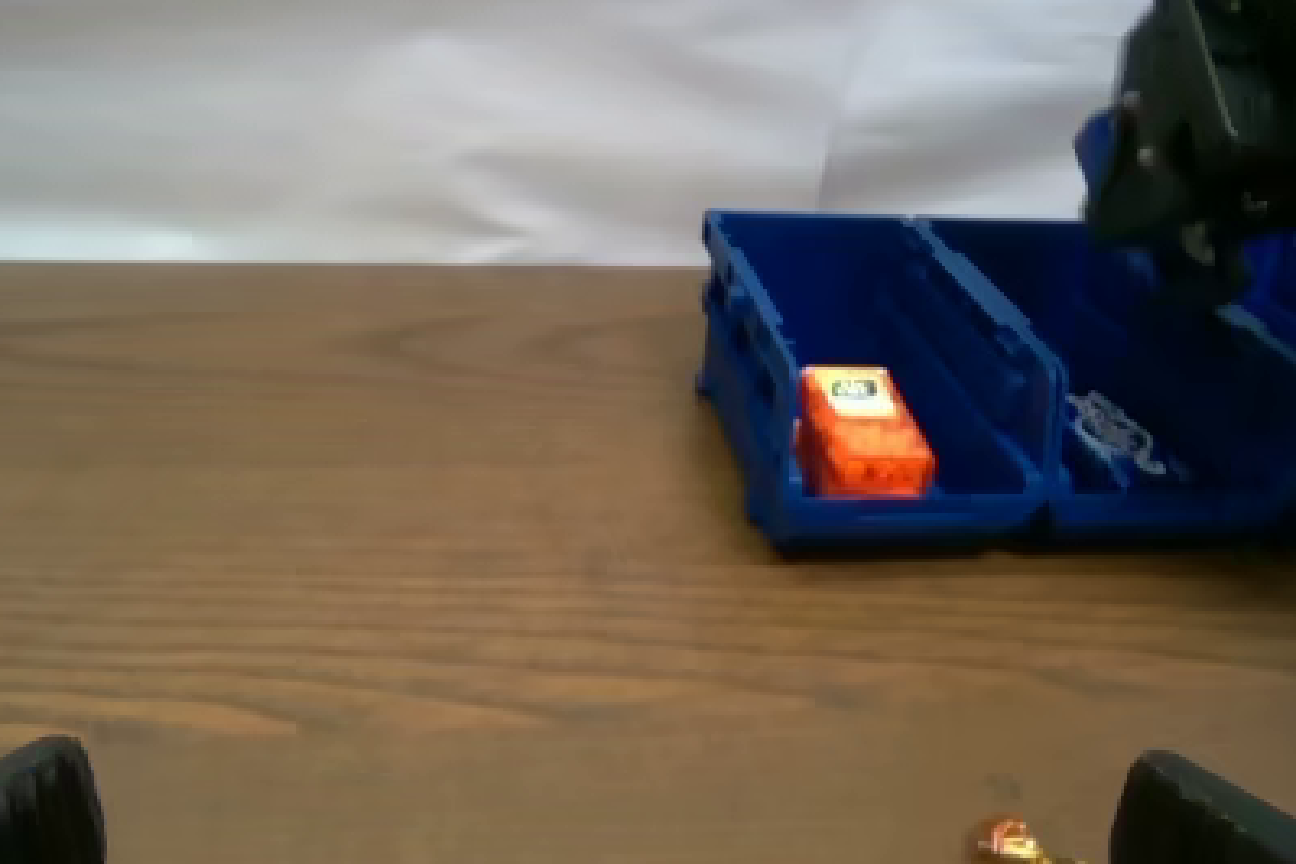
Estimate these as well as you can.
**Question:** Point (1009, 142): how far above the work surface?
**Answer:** roughly 84 mm

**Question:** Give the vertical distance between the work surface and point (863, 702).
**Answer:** roughly 0 mm

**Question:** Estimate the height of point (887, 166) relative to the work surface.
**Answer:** roughly 67 mm

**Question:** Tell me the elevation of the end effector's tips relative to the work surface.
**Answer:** roughly 171 mm

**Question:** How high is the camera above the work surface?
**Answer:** roughly 252 mm

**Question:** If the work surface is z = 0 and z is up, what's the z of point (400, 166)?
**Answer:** roughly 59 mm

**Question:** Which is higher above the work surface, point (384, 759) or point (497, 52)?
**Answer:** point (497, 52)

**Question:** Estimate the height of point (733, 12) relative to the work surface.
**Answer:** roughly 149 mm

